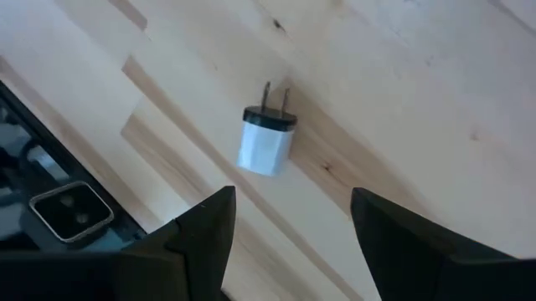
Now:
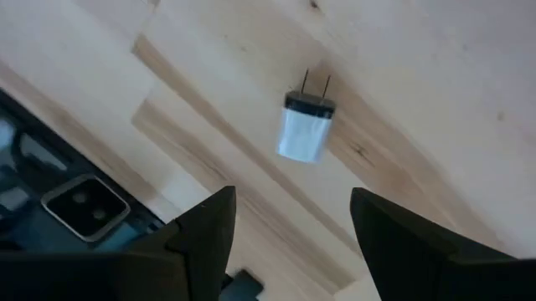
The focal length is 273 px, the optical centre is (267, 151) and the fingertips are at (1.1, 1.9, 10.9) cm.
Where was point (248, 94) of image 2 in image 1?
[219, 110]
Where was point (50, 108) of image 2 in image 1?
[58, 121]
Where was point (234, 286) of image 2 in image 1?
out of view
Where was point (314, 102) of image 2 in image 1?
[274, 115]
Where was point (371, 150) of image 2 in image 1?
[339, 167]
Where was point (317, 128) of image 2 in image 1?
[275, 141]
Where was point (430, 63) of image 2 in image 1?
[393, 77]
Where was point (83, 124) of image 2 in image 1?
[83, 136]
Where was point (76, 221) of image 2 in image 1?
[58, 222]
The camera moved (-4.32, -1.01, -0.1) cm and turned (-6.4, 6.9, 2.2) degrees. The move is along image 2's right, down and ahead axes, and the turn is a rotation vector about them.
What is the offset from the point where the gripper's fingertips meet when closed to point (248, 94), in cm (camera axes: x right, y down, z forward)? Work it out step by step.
In image 1: (219, 110)
Lens distortion: small
With the camera's turn undone = (219, 110) rotated by (6.4, -6.9, -2.2) degrees = (180, 79)
Disparity in x = 180 - 248 = -68 px
Pixels from centre = 180 - 267 = -87 px
Depth = (focal length × move right - pixels from centre × move ahead) / disparity = (273 × (-4.32) - (-87) × (-0.1)) / (-68) = (-1179.36 - 8.7) / (-68) = -1188.06 / (-68) = 17.5 cm
Right of the camera = (x - centre x) × depth / focal length = (248 - 267) × 17.5 / 273 = -1.2 cm
Down from the camera = (y - centre y) × depth / focal length = (94 - 151) × 17.5 / 273 = -3.7 cm
From the fingertips = (right, down, depth) - fingertips = (-1.2, -3.7, 17.5) - (1.1, 1.9, 10.9) = (-2.3, -5.6, 6.6) cm
Between the fingers? no
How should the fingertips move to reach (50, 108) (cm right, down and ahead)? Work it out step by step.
In image 1: (58, 121)
Lens distortion: small
With the camera's turn undone = (58, 121) rotated by (6.4, -6.9, -2.2) degrees = (-6, 94)
Disparity in x = -6 - 50 = -56 px
Pixels from centre = -6 - 267 = -273 px
Depth = (focal length × move right - pixels from centre × move ahead) / disparity = (273 × (-4.32) - (-273) × (-0.1)) / (-56) = (-1179.36 - 27.3) / (-56) = -1206.66 / (-56) = 21.5 cm
Right of the camera ≈ -17.3 cm
Down from the camera ≈ -3.5 cm
From the fingertips = (right, down, depth) - fingertips = (-17.3, -3.5, 21.5) - (1.1, 1.9, 10.9) = (-18.4, -5.4, 10.6) cm
Between the fingers? no
